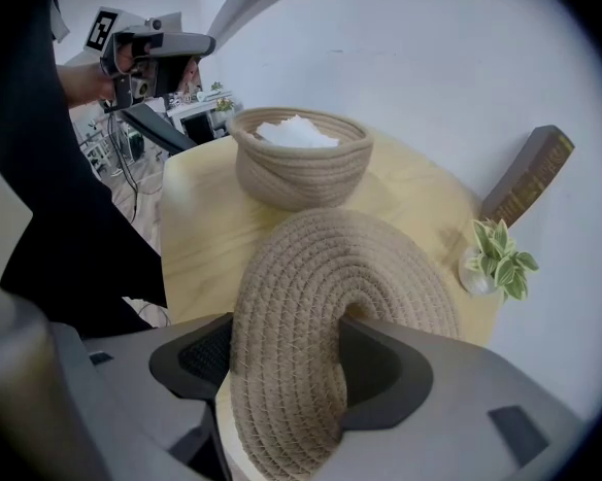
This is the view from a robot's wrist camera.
Tell me the distance between the point at [264, 315] and the point at [224, 146]. Answer in centimetres. Return JSON. -> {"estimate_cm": 36.9}
Estimate the distance between the camera and the point at [224, 146]. Answer in centimetres. Return JSON. -> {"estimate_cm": 29.9}
What's the distance between the point at [328, 278] and the point at [179, 310]? Answer in centimetres. Return JSON. -> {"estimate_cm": 13.9}
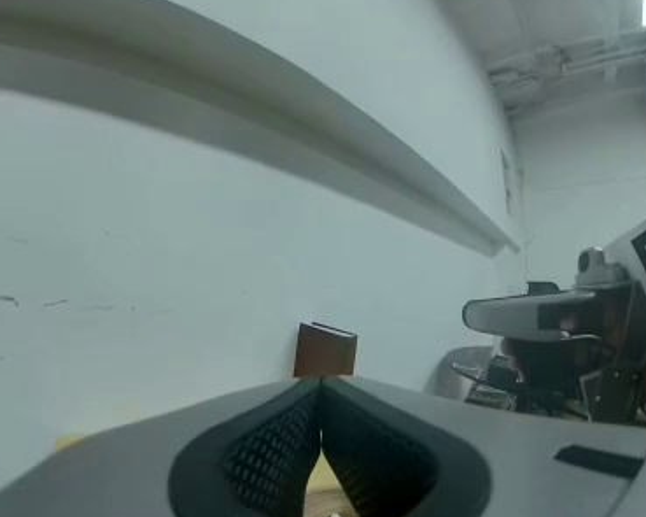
Tell me the distance between the point at [340, 351] and the point at [296, 372]. Answer in centimetres. Return JSON. -> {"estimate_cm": 15.8}
Estimate the distance between the camera and the point at [296, 372]. Answer in centimetres. Return JSON. -> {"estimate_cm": 63.3}
What's the distance between the point at [147, 412] and the point at [380, 125]? Answer in centimetres. Return JSON. -> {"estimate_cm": 84.3}
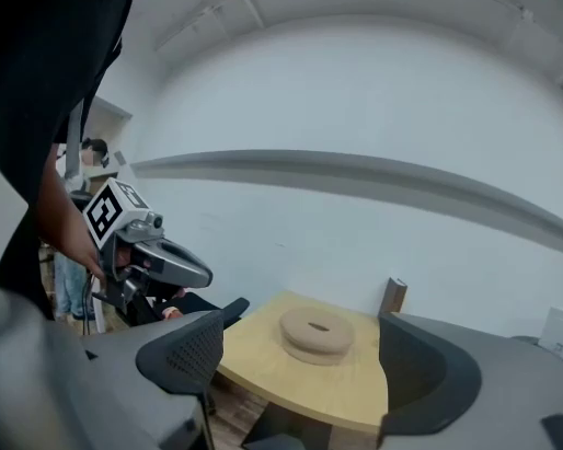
Tell me the distance between the point at [441, 192] and the point at [241, 352]. Answer in centimetres. Return JSON. -> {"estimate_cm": 108.2}
Estimate the distance between the camera and the point at [158, 202]. Answer in centimetres. Return JSON. -> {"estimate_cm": 153.6}
What's the distance between the point at [289, 368] and the point at [158, 202]? Answer in centimetres. Return JSON. -> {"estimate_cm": 185.1}
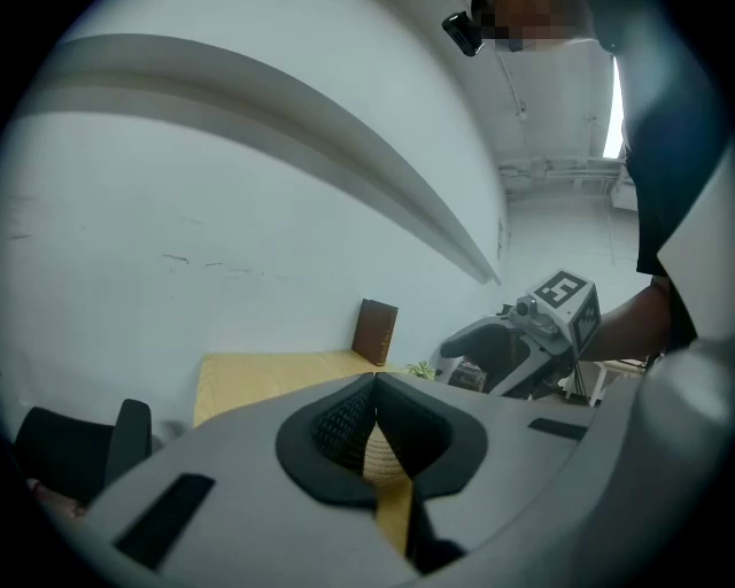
Tell me the distance between the point at [334, 346] and the point at [229, 365]. Answer in centimetres. Return JSON. -> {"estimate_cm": 36.9}
Estimate the distance between the camera and the point at [426, 369]. Answer in centimetres. Return JSON. -> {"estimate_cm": 48.3}
What's the distance between the point at [254, 319] and the point at [480, 154]? Answer in centimetres. Return JSON. -> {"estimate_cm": 208.5}
